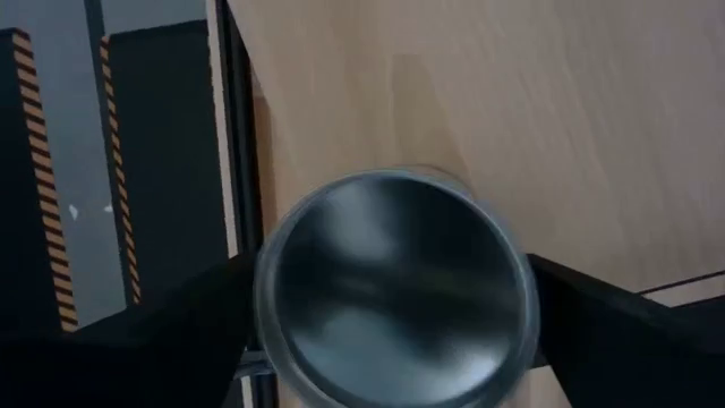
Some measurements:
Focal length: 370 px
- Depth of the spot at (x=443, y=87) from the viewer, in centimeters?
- 17.0 centimeters
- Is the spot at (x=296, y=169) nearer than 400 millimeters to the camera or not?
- yes
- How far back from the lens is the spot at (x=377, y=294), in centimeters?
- 9.2 centimeters
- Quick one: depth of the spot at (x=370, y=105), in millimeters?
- 178 millimeters
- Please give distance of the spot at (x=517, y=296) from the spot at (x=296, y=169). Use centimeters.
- 13.2 centimeters
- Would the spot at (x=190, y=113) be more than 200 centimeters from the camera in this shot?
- no
